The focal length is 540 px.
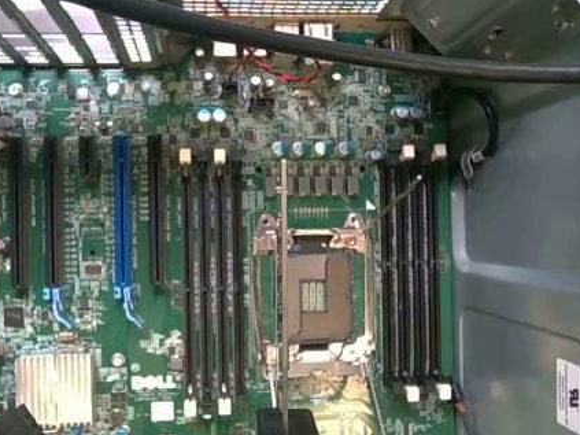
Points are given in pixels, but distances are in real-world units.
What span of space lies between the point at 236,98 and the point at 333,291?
0.14m

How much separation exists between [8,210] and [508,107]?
11.50 inches

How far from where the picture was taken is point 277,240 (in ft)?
1.10

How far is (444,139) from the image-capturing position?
0.36 meters

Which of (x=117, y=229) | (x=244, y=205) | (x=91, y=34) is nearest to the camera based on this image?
(x=91, y=34)

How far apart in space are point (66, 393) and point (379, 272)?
207 millimetres

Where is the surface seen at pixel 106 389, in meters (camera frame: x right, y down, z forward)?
(-0.113, 0.105, 0.321)

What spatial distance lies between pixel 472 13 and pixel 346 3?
7.0cm

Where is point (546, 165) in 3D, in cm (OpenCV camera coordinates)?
(12.1, -2.5, 26.5)

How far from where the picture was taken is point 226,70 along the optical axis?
33.6cm

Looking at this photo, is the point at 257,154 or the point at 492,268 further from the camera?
the point at 257,154

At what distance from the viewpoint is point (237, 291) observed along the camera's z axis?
332mm

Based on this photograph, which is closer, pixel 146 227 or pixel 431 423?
pixel 146 227

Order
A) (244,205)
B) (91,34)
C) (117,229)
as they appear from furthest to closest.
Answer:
(244,205) > (117,229) > (91,34)

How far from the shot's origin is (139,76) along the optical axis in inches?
12.97

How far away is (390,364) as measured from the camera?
0.35 meters

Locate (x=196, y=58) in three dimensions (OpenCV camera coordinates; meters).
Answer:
(-0.058, -0.099, 0.333)

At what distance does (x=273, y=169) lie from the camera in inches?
13.40

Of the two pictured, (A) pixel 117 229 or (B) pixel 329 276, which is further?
(B) pixel 329 276

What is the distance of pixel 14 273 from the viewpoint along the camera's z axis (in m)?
0.30

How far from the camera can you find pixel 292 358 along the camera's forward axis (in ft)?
1.10

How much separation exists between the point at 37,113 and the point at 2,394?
17.3 cm

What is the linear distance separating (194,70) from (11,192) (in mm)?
134
